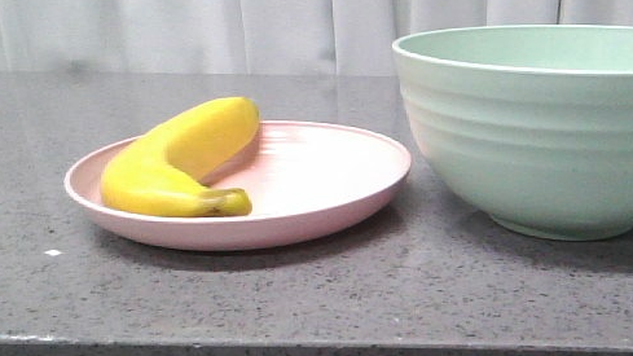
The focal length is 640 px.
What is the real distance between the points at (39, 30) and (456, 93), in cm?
76.8
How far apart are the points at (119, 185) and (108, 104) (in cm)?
62.8
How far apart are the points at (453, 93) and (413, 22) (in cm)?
57.5
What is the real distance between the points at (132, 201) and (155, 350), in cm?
8.4
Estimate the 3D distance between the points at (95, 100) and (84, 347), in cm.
70.9
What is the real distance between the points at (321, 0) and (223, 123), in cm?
46.2
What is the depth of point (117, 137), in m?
0.878
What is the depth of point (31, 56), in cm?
84.1
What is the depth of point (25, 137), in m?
0.890
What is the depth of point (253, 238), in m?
0.302
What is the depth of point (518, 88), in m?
0.265
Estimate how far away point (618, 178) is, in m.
0.279
